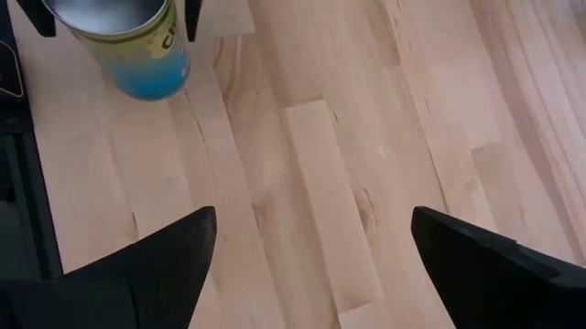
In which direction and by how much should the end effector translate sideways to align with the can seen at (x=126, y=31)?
Estimate: 10.0 cm to the left.
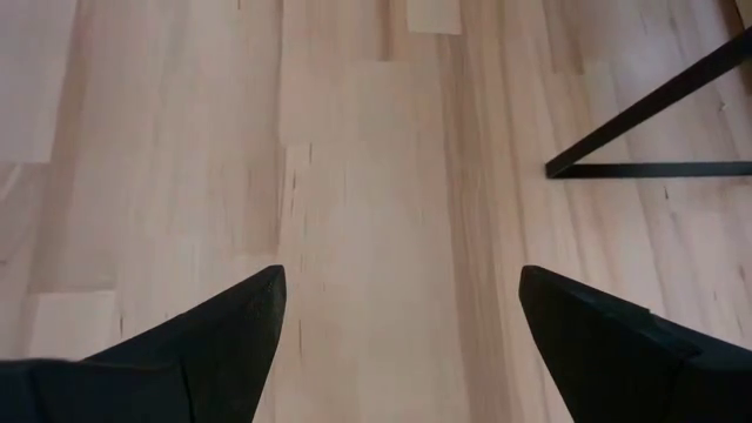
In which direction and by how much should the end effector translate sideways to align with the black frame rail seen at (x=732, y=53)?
Estimate: 12.5 cm to the right.
